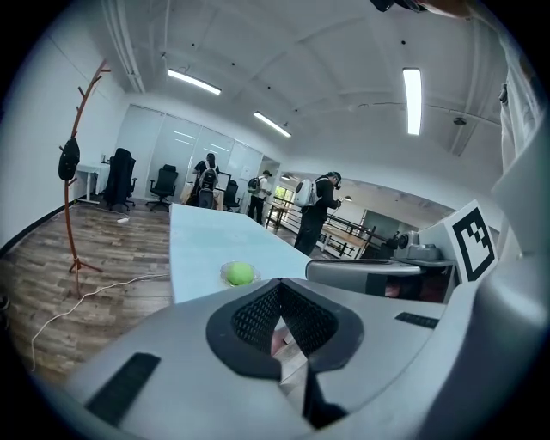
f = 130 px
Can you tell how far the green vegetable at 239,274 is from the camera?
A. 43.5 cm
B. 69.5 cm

A

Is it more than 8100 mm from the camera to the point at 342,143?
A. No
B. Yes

A

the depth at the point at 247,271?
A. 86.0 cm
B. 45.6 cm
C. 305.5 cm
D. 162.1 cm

B

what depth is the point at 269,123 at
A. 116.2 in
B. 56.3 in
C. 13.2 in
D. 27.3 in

A

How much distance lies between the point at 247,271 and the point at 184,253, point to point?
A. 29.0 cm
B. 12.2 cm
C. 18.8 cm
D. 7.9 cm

A

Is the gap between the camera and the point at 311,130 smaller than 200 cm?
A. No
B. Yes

A

